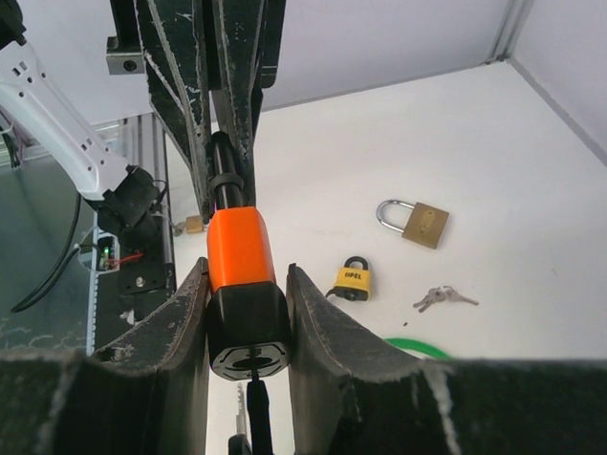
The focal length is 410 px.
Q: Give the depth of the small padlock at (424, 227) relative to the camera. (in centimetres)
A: 60.8 centimetres
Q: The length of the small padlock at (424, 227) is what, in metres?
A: 0.100 metres
